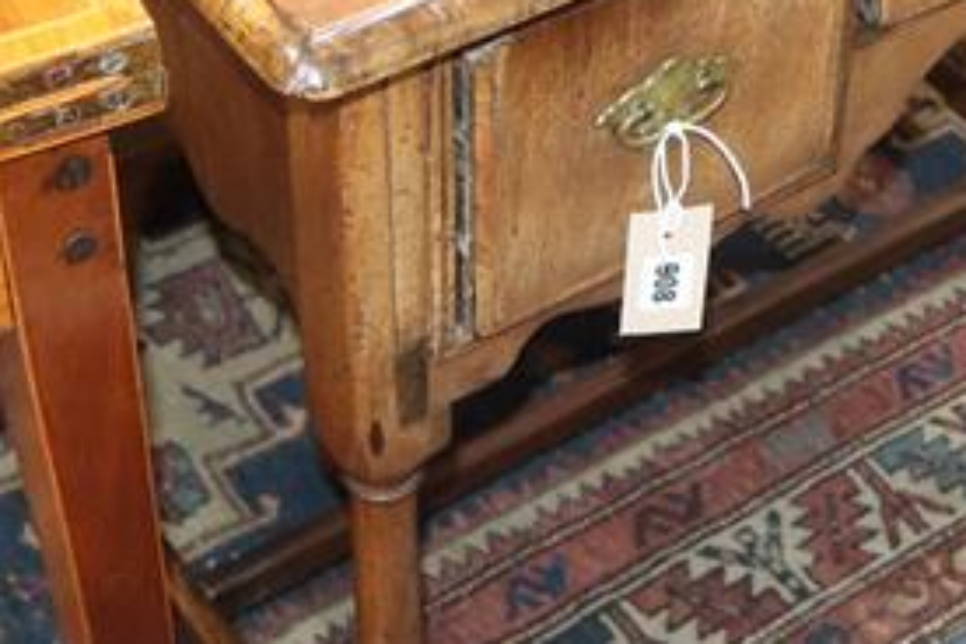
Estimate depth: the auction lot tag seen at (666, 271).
1.8 m or so.
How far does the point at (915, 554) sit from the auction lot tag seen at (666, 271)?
I'd say 0.6 m.
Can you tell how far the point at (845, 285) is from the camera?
The point at (845, 285) sits about 2.5 m away.
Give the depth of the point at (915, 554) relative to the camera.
It's about 2.4 m away.
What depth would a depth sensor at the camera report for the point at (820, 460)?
2.4 m from the camera.
